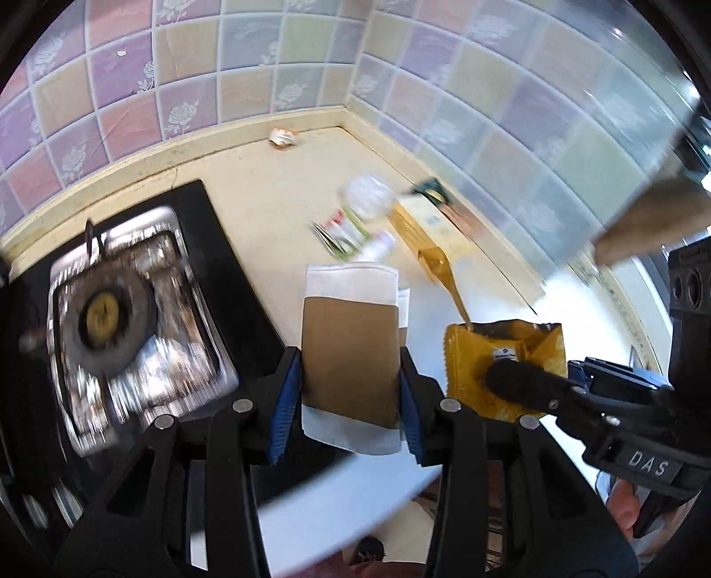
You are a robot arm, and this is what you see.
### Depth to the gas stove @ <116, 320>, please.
190 mm.

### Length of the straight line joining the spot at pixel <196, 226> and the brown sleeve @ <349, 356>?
290 mm.

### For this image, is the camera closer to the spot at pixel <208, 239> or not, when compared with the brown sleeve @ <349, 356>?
No.

